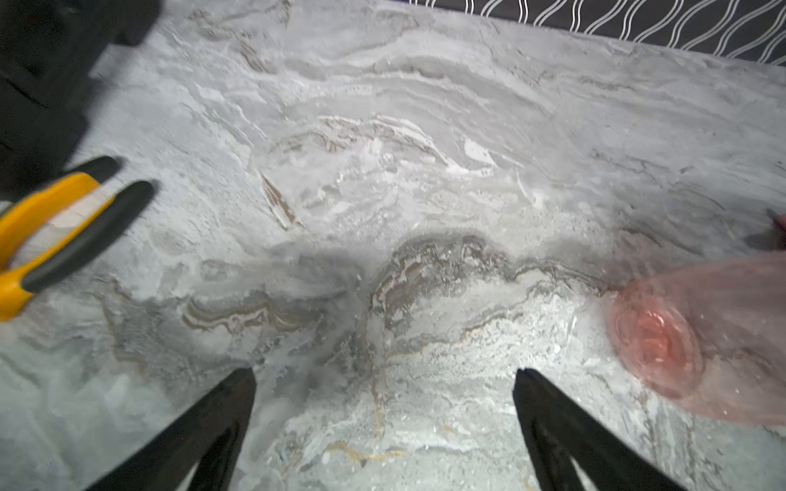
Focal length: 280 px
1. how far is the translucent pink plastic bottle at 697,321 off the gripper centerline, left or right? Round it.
Right: 0.25 m.
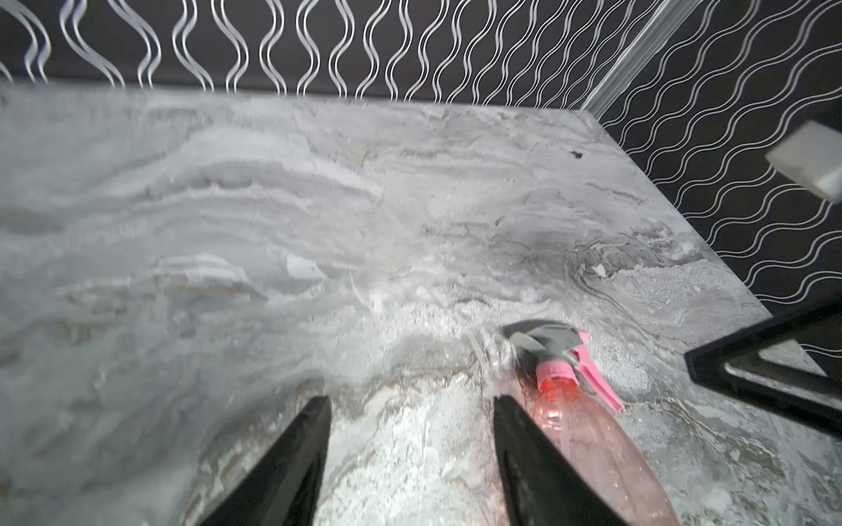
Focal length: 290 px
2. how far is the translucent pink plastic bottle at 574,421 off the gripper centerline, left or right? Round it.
Right: 0.13 m.
